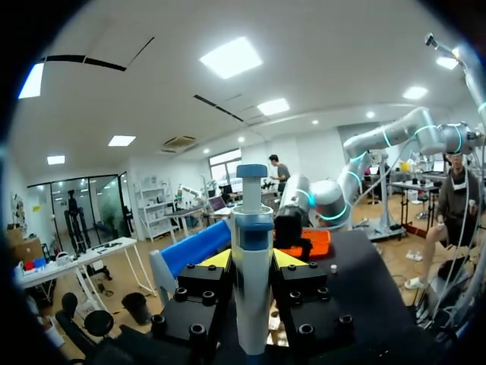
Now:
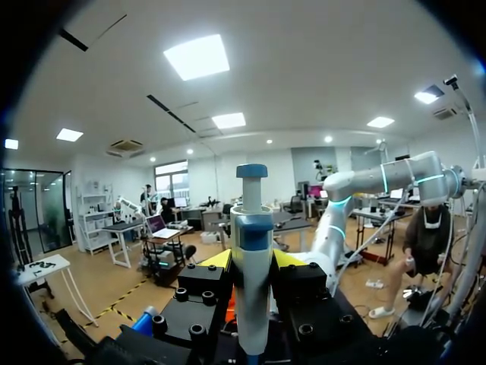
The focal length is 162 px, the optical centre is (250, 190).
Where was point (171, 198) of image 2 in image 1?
[228, 185]
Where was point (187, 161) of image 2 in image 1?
[239, 149]
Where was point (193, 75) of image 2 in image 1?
[232, 73]
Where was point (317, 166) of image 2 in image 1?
hidden
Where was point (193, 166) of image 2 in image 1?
[245, 153]
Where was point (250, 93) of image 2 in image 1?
[286, 80]
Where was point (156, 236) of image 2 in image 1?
[217, 214]
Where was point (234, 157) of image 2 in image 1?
[284, 141]
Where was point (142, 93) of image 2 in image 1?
[187, 95]
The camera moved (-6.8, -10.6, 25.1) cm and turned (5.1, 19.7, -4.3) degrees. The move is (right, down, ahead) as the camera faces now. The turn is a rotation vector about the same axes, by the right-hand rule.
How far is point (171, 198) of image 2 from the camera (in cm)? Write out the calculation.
Same point in image 1: (228, 185)
Lens distortion: too large to triangulate
Depth ≈ 535.3 cm
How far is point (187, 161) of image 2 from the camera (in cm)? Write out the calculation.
Same point in image 1: (239, 149)
Lens distortion: too large to triangulate
Depth ≈ 541.0 cm
